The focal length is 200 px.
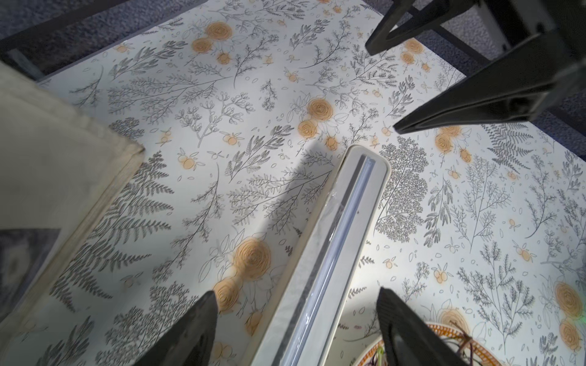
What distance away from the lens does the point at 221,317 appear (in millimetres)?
199

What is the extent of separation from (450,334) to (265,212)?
0.212m

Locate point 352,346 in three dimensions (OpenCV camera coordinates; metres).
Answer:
(0.057, 0.156, 0.208)

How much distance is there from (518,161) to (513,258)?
0.164m

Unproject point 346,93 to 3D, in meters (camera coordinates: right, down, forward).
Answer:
(0.082, -0.133, 0.332)

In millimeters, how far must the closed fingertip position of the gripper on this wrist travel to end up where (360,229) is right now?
114

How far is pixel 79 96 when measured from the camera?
25.3 cm

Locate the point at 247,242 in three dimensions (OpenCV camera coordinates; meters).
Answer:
(-0.053, 0.063, 0.227)

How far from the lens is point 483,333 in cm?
23.6

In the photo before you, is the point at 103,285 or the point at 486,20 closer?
the point at 486,20

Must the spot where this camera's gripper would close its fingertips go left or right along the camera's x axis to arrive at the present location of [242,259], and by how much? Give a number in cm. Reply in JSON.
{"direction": "left", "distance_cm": 5.8}

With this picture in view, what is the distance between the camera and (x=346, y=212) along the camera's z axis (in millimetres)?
196

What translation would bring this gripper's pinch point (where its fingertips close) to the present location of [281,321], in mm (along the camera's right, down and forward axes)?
(-11, 49, 61)

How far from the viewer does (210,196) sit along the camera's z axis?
23.8cm

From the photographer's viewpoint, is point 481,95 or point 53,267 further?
point 53,267

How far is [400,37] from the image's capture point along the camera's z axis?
15.5cm

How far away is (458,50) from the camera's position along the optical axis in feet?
1.413

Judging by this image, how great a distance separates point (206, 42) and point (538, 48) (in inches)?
14.34

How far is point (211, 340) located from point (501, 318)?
336 millimetres

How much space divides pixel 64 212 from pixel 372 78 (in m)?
0.409

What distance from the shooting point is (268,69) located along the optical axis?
320mm

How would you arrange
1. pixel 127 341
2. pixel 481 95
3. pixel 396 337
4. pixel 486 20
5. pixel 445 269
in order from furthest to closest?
pixel 445 269 > pixel 127 341 > pixel 486 20 > pixel 481 95 > pixel 396 337

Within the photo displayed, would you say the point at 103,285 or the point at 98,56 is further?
the point at 98,56

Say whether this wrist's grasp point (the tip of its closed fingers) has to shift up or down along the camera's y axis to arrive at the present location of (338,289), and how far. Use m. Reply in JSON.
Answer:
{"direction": "down", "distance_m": 0.033}

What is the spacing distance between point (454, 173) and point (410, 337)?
0.321 metres

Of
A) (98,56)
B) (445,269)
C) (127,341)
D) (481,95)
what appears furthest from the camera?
(98,56)

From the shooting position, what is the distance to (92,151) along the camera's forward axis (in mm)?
190
